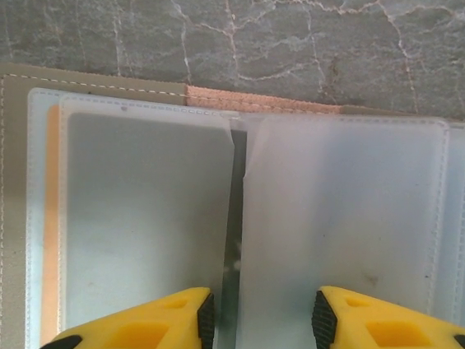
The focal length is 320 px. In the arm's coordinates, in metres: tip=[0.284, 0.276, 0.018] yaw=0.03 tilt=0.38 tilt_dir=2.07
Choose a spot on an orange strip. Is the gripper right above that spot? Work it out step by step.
Orange strip: at (49, 304)
Spot straight below the gripper: (267, 300)
Error right in the picture ~ -0.068 m
Error up in the picture ~ -0.005 m
Picture right, in the arm's axes = (cos(yaw), sin(yaw)) = (cos(0.03), sin(0.03)) = (1.000, 0.030)
Picture up, in the arm's axes = (-sin(yaw), cos(yaw)) = (-0.030, 1.000)
Move = error right * picture right + error up * picture up = -0.068 * (1.000, 0.030) + (-0.005) * (-0.030, 1.000) = (-0.068, -0.007) m
Goal = tip + move = (0.284, 0.276) + (-0.068, -0.007) = (0.216, 0.269) m
Distance to move = sqrt((-0.068)**2 + (-0.007)**2) = 0.068 m
Lined up (within 0.02 m)? 0.068 >= 0.02, so no
